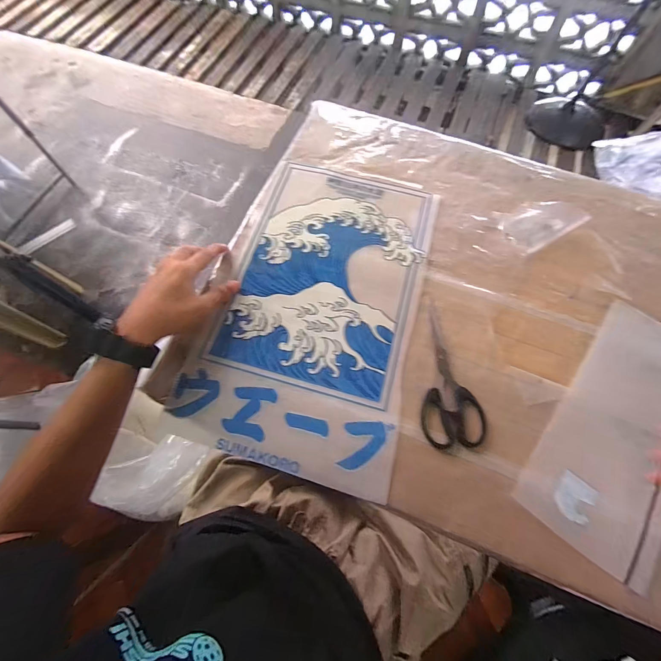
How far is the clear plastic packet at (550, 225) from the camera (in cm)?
44.5
